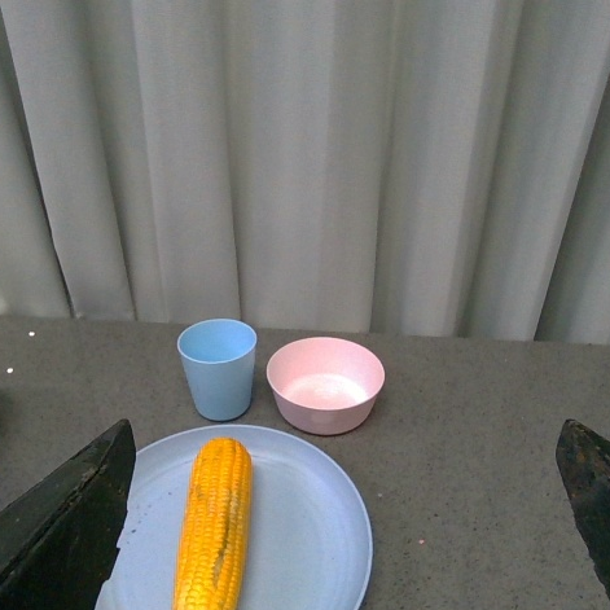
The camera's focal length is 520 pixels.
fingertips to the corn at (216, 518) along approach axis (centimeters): 16.6
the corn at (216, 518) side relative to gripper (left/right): left
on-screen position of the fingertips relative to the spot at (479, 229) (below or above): below
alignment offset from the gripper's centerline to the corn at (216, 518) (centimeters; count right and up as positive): [-6.2, -23.4]
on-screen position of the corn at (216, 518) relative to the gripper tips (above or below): below
